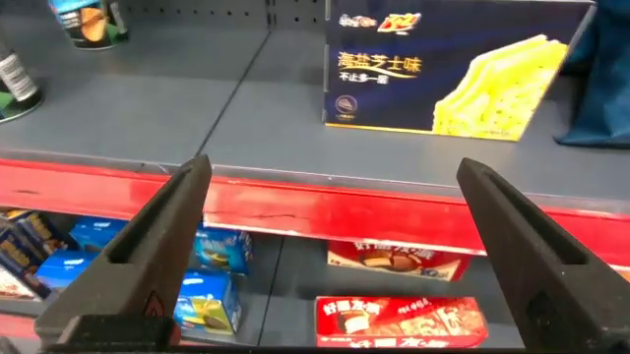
Q: How far into the scene is the navy box located at [444, 68], counting from the camera? A rough figure will do.
A: 23 cm.
Q: So how far is the spot at pixel [520, 308] from the navy box located at [444, 68]? A rough figure will do.
A: 19 cm.
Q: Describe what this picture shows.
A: A gripper's two dark fingers reach toward store-style shelves with a red front edge, which hold boxed snacks and a few other packaged items.
Q: The spot at pixel [231, 213] is how far from the camera? A rough figure will do.
A: 25 cm.
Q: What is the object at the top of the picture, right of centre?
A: It is a dark blue box with Chinese writing and a picture of yellow crackers on it.
Q: What depth does the camera see the spot at pixel [191, 332] at? A rough figure will do.
A: 54 cm.
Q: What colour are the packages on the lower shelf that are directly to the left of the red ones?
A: Blue
